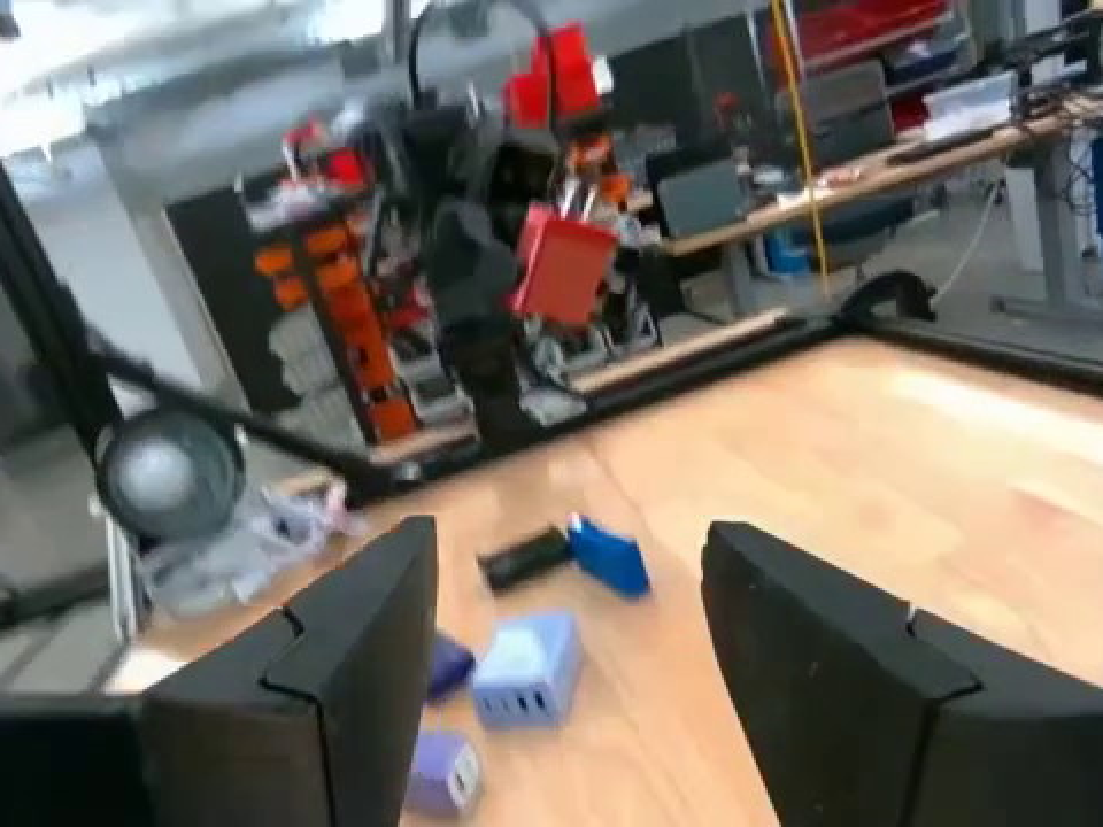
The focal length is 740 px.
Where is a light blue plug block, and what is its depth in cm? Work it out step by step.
Pixel: (525, 676)
Endpoints: (526, 616), (526, 724)
Size in the image = 724 - 616 = 108 px
Real size: about 5.7 cm
Distance = focal length * real size / size in the image = 740 * 5.7 / 108 = 39.1 cm
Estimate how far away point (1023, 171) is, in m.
2.834
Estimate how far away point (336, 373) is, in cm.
288.4
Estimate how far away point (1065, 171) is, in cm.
251.1
